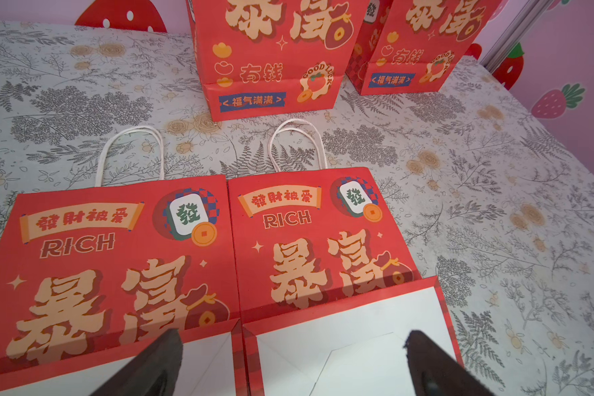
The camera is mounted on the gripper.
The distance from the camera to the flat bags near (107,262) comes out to 21.9cm.
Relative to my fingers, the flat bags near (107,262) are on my left.
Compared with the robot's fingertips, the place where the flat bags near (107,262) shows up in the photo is higher.
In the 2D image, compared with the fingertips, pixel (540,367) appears lower.
